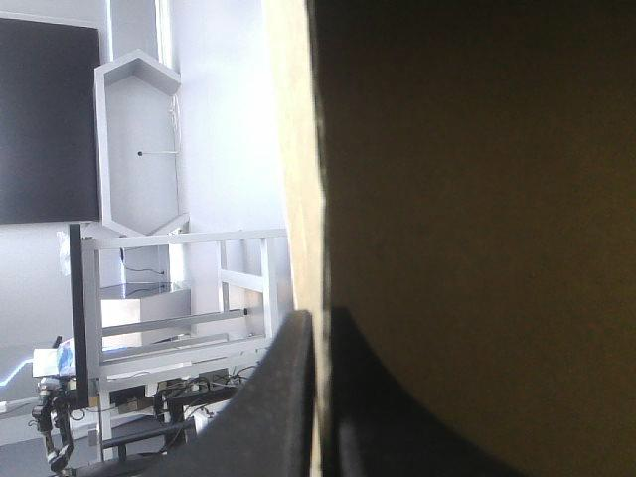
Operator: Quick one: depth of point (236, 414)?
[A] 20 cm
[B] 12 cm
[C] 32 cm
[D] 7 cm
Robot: [D] 7 cm
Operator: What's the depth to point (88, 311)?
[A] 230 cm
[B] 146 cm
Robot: [A] 230 cm
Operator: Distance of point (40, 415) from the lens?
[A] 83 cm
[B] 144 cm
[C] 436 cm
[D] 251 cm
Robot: [D] 251 cm
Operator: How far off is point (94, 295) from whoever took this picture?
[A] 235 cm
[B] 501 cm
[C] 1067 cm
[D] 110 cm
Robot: [A] 235 cm
